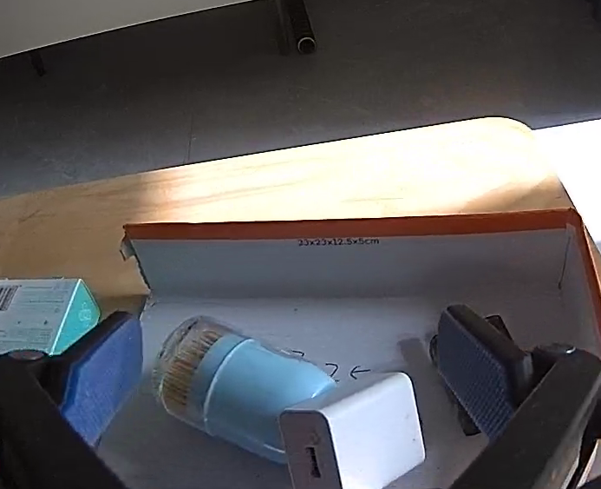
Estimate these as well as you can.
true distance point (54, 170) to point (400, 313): 97.1 cm
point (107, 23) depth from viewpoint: 109.0 cm
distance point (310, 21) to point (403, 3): 21.6 cm
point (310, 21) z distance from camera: 136.7 cm
